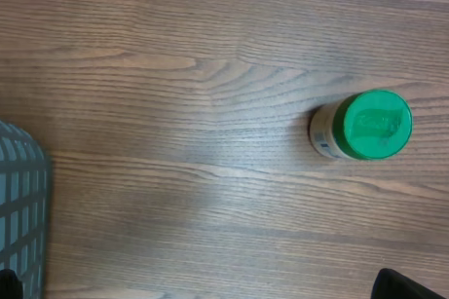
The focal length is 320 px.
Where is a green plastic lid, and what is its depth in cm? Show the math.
Position in the image: (373, 120)
Opposite edges: (333, 124), (412, 124)
Span in pixels = 412 - 333 = 79 px
Real span ≈ 7.0 cm
Depth = focal length * real span / span in pixels = 320 * 7.0 / 79 = 28.4 cm
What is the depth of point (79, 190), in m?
0.383
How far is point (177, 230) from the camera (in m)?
0.387
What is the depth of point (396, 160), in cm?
38.0
